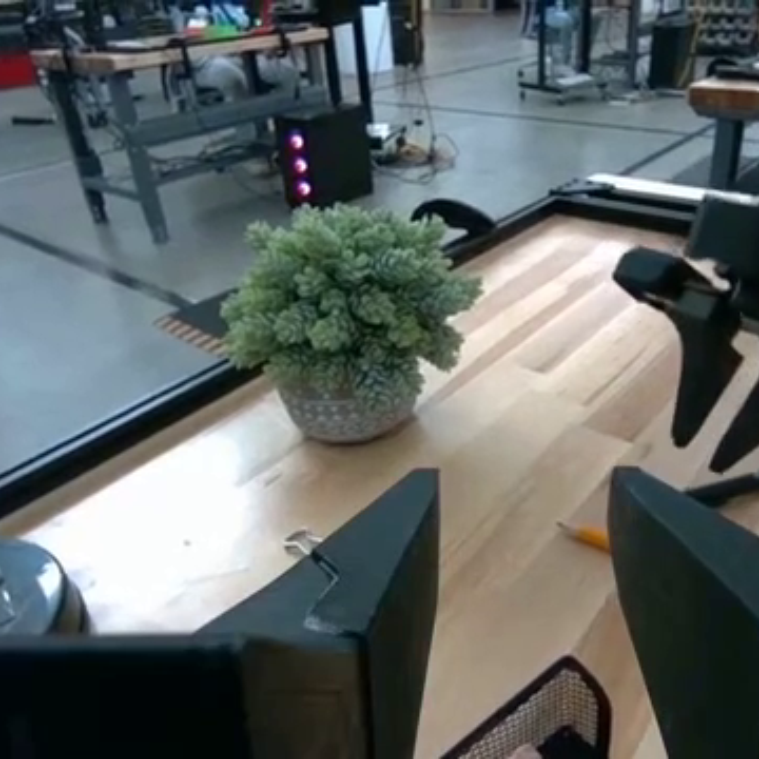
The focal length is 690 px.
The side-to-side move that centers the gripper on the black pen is 14.2 cm right.
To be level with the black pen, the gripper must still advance 25.5 cm.
